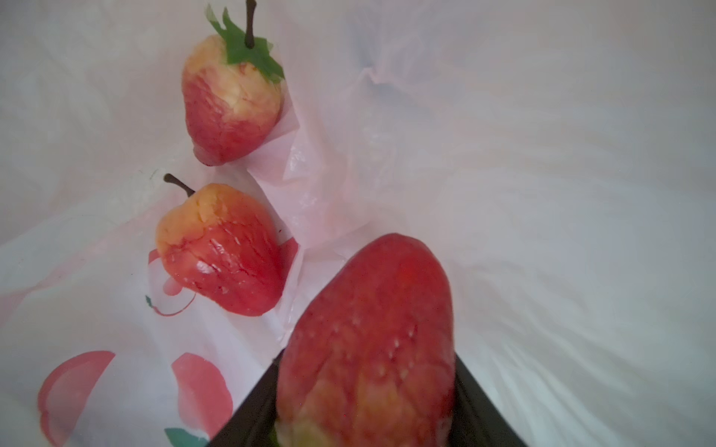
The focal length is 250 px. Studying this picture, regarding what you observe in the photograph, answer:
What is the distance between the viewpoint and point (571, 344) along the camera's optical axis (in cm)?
12.8

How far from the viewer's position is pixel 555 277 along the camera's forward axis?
0.132 meters

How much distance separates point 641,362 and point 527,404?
56 mm

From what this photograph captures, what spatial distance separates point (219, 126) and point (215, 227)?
58 mm

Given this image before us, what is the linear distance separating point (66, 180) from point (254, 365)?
0.223 m

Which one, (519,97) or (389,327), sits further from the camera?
(519,97)

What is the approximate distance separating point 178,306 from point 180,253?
6.8 cm

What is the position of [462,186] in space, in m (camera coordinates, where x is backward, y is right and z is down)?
(-0.145, 0.056, -0.016)

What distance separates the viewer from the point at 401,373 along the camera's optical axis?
61 millimetres

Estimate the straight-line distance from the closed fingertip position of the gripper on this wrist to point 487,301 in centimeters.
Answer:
8.1

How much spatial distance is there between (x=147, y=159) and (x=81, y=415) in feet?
0.613

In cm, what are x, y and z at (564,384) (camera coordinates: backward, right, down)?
(-12.7, 10.1, 8.1)

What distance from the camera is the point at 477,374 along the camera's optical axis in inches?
5.37

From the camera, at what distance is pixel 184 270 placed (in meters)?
0.137

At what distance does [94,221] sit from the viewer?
203 mm

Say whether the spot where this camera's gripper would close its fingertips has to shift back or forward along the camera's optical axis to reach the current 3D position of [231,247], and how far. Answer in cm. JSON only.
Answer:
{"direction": "forward", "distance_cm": 4.4}

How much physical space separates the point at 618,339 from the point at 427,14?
19.7cm

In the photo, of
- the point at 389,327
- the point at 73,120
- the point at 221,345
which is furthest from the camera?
the point at 73,120

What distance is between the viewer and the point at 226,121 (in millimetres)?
149

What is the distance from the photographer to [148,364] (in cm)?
18.1

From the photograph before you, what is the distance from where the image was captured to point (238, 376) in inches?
6.53

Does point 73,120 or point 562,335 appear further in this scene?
point 73,120

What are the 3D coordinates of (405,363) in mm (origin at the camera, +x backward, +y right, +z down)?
(-63, 10, 34)

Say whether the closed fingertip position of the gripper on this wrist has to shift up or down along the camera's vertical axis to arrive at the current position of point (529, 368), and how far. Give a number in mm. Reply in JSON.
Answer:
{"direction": "down", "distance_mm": 24}

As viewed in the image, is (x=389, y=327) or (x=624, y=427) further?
(x=624, y=427)

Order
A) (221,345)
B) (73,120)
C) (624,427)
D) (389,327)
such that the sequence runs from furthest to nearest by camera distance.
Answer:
(73,120) > (221,345) > (624,427) > (389,327)

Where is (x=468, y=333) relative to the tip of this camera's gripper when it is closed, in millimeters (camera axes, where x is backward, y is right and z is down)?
(-44, 58, 11)
